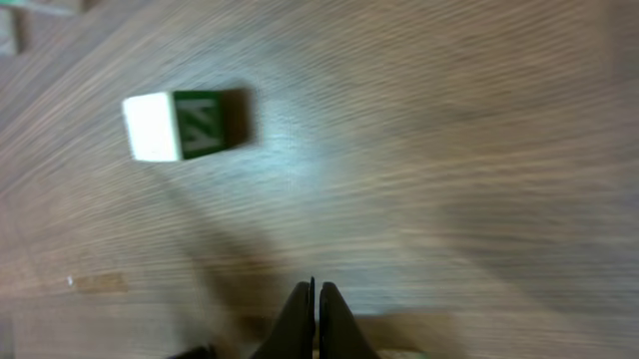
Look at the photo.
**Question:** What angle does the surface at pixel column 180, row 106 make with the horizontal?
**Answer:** Approximately 85°

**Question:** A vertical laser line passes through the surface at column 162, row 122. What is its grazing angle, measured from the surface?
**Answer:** Approximately 89°

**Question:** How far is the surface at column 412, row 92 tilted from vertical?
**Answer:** Approximately 90°

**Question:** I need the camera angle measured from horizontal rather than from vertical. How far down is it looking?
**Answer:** Approximately 60°

